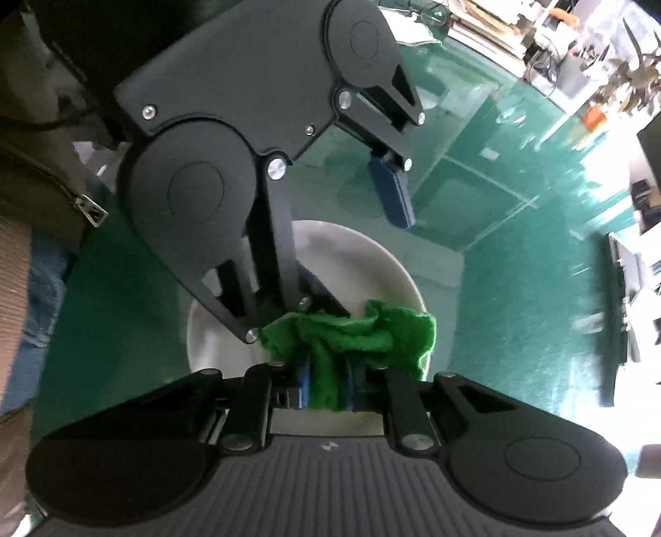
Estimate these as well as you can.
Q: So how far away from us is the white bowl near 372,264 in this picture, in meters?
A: about 0.164 m
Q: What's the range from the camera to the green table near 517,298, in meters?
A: about 0.239 m
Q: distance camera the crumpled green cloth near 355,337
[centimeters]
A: about 13.8 cm
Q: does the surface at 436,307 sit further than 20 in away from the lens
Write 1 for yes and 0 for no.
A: 0
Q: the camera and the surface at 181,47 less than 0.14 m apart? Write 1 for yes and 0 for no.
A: 1
